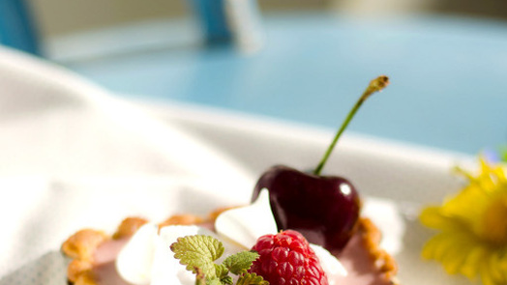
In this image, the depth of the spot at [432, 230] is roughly 0.398 m.
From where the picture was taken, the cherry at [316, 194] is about 0.351 m away.
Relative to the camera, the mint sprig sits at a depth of 0.316 m.
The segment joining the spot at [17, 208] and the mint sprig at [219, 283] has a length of 0.074 m.
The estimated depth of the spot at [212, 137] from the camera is 0.420 m.
